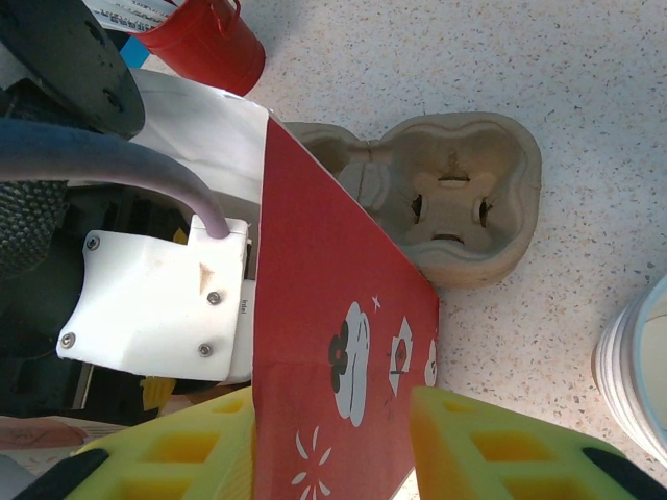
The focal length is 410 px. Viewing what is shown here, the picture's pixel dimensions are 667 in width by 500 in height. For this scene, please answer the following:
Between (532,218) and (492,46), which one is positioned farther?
(492,46)

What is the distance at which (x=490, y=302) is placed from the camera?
31.2 cm

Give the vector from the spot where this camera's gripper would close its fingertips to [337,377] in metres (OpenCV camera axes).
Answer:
(-0.001, -0.001, 0.019)

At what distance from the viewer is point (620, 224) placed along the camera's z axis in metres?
0.292

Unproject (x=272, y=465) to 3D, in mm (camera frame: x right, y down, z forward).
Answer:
(-13, 43, 82)

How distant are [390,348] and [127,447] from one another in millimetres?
109

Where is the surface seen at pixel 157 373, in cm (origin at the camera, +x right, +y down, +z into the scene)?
(-6.7, 4.5, 15.3)

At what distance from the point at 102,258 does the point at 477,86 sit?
33.0 cm

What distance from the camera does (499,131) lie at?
9.89 inches

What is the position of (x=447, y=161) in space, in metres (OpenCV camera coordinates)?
(0.079, -0.065, 0.285)

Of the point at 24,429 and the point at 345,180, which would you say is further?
the point at 345,180

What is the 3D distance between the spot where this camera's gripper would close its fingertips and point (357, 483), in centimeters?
4.7

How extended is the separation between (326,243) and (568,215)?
0.267 m

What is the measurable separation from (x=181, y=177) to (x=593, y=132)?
1.101 feet

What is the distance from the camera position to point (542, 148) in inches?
12.81

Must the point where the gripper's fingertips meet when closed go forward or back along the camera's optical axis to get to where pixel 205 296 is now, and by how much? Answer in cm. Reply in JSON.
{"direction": "forward", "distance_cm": 6.5}

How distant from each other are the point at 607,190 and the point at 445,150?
0.430ft

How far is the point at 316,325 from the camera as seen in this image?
102mm

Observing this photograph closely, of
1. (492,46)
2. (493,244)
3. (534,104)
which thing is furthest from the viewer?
(492,46)

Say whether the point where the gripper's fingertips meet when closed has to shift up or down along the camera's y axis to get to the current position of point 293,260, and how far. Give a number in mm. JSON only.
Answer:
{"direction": "up", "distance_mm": 33}

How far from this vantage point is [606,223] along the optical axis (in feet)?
0.969

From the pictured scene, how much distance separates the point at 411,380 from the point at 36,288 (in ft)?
0.509

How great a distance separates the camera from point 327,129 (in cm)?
29.6

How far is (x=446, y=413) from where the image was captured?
7.4 centimetres

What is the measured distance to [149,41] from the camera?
37.5 centimetres

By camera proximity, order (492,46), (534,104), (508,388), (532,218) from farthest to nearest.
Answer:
(492,46)
(534,104)
(508,388)
(532,218)
